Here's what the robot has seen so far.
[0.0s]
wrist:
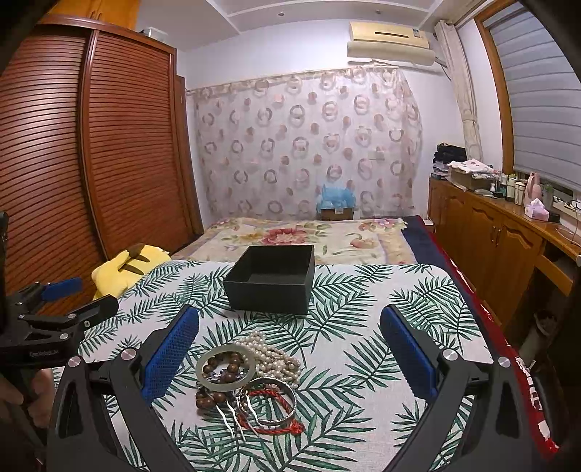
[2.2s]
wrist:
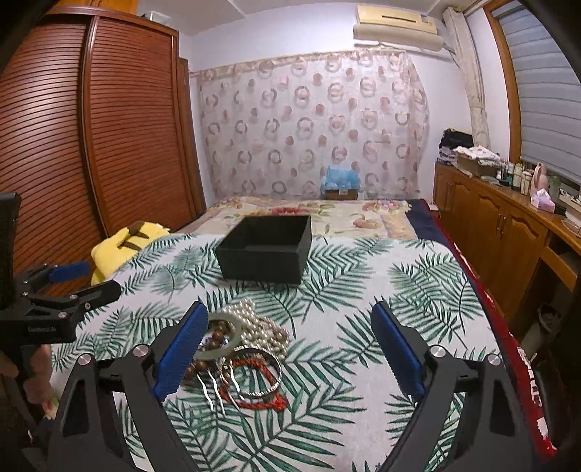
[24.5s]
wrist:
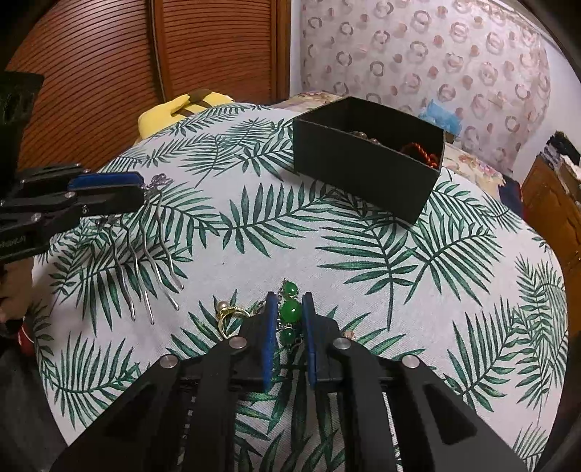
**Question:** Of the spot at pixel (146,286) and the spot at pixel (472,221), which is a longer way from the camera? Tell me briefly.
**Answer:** The spot at pixel (472,221) sits farther back.

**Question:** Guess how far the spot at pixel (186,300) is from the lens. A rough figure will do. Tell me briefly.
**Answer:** Depth: 13cm.

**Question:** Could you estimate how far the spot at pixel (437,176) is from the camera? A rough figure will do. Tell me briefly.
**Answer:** 13cm, roughly.

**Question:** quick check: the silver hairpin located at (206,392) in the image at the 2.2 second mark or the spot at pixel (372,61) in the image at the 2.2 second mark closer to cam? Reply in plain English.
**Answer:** The silver hairpin located at (206,392) in the image at the 2.2 second mark, it seems.

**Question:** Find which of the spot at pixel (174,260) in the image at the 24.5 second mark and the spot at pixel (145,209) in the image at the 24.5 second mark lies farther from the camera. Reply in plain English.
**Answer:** The spot at pixel (145,209) in the image at the 24.5 second mark, I'd say.

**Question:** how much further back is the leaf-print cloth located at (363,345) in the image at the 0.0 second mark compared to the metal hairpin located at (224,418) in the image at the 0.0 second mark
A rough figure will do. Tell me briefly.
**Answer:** The gap is 9cm.

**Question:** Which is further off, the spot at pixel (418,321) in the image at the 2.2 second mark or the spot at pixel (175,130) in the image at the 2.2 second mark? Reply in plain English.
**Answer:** Looks like the spot at pixel (175,130) in the image at the 2.2 second mark.

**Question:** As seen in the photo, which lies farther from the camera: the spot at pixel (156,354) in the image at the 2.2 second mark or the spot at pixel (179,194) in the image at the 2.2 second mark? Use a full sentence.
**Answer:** The farther one is the spot at pixel (179,194) in the image at the 2.2 second mark.

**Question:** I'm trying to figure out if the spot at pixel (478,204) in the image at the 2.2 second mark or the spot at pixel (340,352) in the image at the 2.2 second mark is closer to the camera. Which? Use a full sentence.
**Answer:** The spot at pixel (340,352) in the image at the 2.2 second mark is closest.

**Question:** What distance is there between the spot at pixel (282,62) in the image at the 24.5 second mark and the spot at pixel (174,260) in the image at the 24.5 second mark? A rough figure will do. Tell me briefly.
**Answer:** I'd say 146cm.

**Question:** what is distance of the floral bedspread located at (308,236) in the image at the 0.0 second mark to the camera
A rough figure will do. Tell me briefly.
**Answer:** About 134cm from the camera.

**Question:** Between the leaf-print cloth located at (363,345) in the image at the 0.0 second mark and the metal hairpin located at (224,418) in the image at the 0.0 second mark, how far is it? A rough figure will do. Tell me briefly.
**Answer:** Looks like 19cm.

